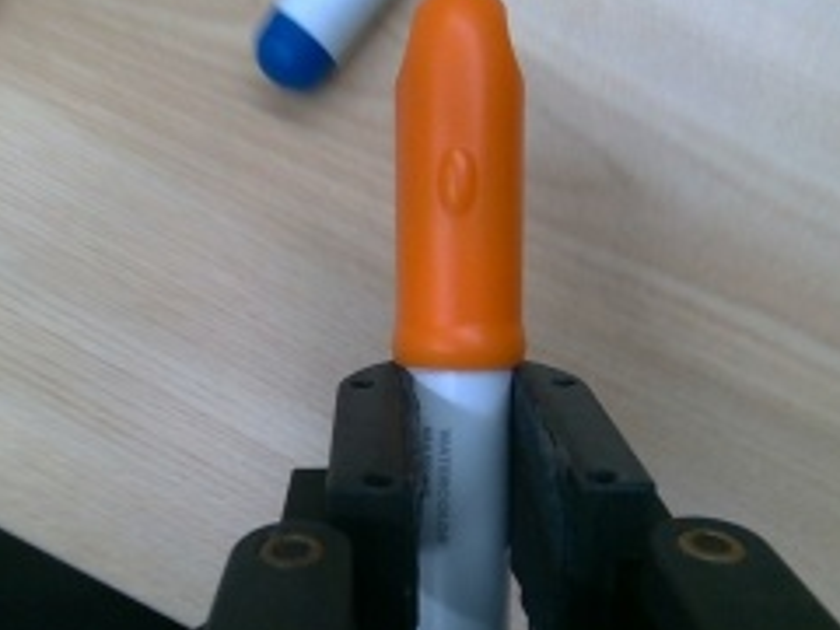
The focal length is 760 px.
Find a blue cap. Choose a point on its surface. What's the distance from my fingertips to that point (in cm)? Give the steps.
Where the fingertips would meet: pixel (454, 415), depth ≈ 11.2 cm
Blue cap: pixel (295, 61), depth ≈ 13.7 cm
Forward = object depth - fingertip depth = 13.7 - 11.2 = 2.5 cm
Right of the fingertips ≈ -2.7 cm
Down from the fingertips ≈ -6.2 cm
Distance = √(forward² + right² + down²) = √(2.5² + (-2.7)² + (-6.2)²) = 7.2 cm
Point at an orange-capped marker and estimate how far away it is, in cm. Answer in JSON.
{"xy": [474, 215], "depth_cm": 9.3}
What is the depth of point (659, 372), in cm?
14.8
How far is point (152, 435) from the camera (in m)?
0.155
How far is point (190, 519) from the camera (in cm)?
15.6
